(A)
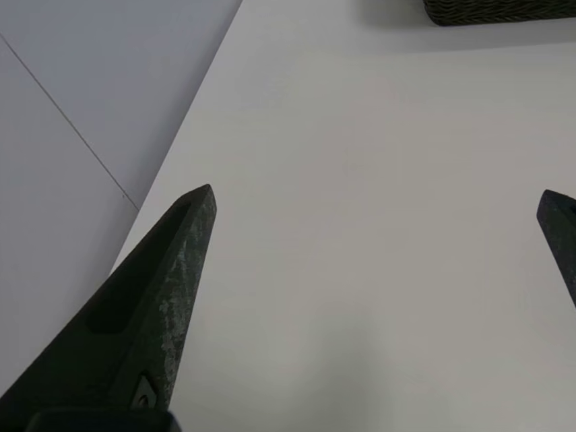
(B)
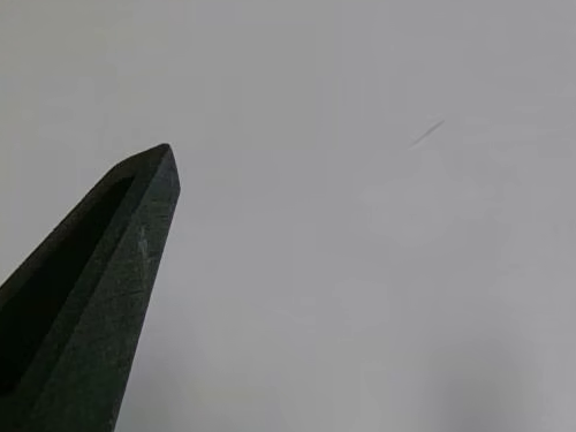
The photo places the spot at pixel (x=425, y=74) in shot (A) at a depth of 41.0 centimetres.
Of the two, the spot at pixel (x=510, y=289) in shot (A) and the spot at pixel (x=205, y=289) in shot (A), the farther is the spot at pixel (x=205, y=289) in shot (A).
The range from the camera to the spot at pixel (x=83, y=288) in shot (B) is 9.1 centimetres.
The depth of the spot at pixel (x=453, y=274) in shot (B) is 25.2 centimetres.
